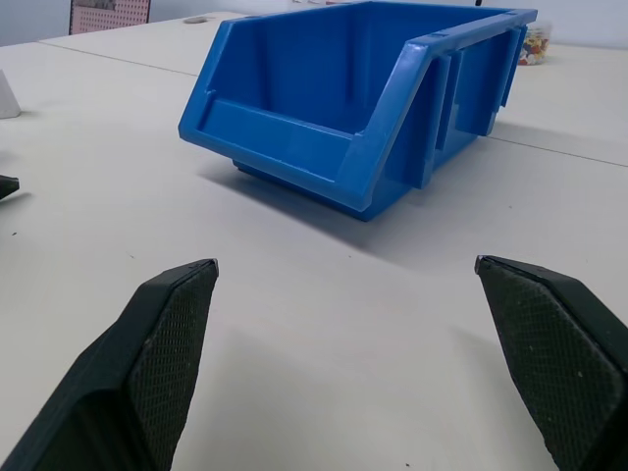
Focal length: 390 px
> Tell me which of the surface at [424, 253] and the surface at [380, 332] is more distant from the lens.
surface at [424, 253]
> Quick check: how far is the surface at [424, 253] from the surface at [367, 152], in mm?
55
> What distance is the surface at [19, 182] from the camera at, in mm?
228
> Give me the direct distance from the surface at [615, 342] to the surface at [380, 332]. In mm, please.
84
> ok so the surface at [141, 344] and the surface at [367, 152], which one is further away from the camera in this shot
surface at [367, 152]
